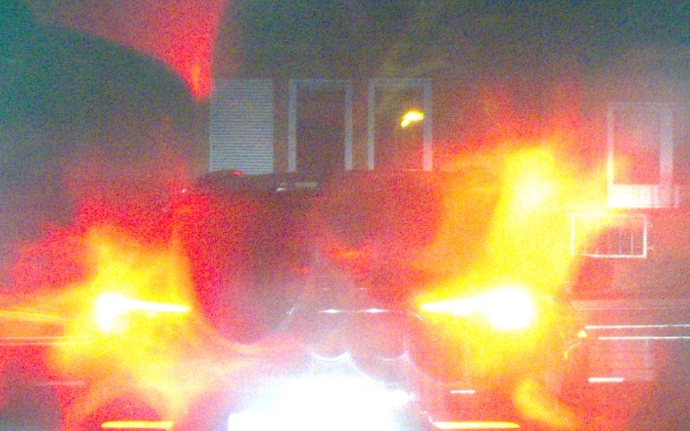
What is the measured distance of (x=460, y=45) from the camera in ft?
99.9

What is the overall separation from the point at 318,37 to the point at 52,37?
3431 millimetres

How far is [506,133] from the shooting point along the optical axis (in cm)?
3042

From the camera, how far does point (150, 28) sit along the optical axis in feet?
100

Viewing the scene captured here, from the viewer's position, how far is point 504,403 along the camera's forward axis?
8.32 metres

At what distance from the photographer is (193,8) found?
30.6 meters

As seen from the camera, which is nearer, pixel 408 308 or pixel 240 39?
pixel 408 308

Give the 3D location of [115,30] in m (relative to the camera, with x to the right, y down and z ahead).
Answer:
(-2.88, -2.30, 30.46)

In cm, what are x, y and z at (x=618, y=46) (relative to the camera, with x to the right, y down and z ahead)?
(342, -210, 3055)

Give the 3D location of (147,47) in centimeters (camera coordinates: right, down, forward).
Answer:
(-249, -210, 3061)

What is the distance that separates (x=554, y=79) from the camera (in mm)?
30404

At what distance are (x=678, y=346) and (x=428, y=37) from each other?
5.36 meters

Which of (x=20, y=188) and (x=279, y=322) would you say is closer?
(x=279, y=322)

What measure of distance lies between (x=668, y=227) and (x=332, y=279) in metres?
19.8

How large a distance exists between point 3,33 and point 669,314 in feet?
28.4

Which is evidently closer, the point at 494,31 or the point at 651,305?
the point at 651,305

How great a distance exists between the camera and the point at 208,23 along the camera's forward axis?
30.6 m

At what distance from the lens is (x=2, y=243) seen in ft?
91.8

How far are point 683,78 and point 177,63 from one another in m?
6.35

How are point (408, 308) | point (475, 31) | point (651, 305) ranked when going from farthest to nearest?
1. point (475, 31)
2. point (651, 305)
3. point (408, 308)

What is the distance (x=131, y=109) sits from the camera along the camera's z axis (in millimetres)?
30610

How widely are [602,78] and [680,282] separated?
3.84 metres

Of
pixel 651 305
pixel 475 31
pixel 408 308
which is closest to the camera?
pixel 408 308
